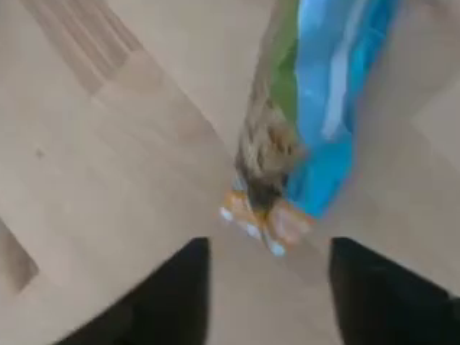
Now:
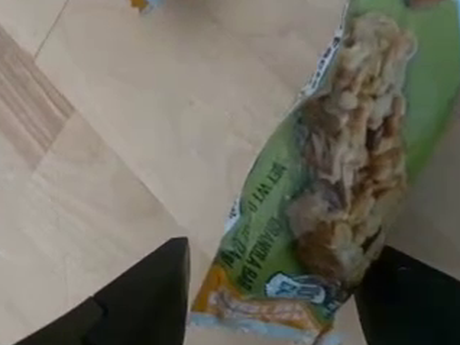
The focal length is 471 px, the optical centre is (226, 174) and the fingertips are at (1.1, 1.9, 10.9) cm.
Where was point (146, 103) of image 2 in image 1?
[209, 42]
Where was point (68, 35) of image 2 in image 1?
out of view
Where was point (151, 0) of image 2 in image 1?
out of view
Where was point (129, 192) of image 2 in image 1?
[182, 116]
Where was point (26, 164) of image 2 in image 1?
[86, 91]
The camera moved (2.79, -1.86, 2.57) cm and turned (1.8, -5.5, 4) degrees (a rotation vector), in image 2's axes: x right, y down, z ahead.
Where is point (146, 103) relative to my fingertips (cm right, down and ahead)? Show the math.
Same point in image 1: (209, 42)
Lens distortion: small
With the camera's turn undone = (209, 42) rotated by (-1.8, 5.5, -4) degrees = (246, 58)
Disparity in x = 246 - 146 = 100 px
Pixels from centre = 246 - 226 = 20 px
Depth = (focal length × move right - pixels from centre × move ahead) / disparity = (471 × 2.79 - 20 × 2.57) / 100 = (1314.09 - 51.4) / 100 = 1262.69 / 100 = 12.6 cm
Right of the camera = (x - centre x) × depth / focal length = (146 - 226) × 12.6 / 471 = -2.1 cm
Down from the camera = (y - centre y) × depth / focal length = (103 - 174) × 12.6 / 471 = -1.9 cm
From the fingertips = (right, down, depth) - fingertips = (-2.1, -1.9, 12.6) - (1.1, 1.9, 10.9) = (-3.2, -3.8, 1.7) cm
If I closed now, would that point be between the fingertips? no
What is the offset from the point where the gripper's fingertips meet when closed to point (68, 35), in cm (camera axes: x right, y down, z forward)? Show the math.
Same point in image 1: out of view, so can't triangulate
Depth ≈ 13.5 cm
Right of the camera = (x - centre x) × depth / focal length = (68 - 226) × 13.5 / 471 = -4.5 cm
Down from the camera = (y - centre y) × depth / focal length = (35 - 174) × 13.5 / 471 = -4.0 cm
From the fingertips = (right, down, depth) - fingertips = (-4.5, -4.0, 13.5) - (1.1, 1.9, 10.9) = (-5.6, -5.9, 2.6) cm
If I closed now, would that point be between the fingertips? no
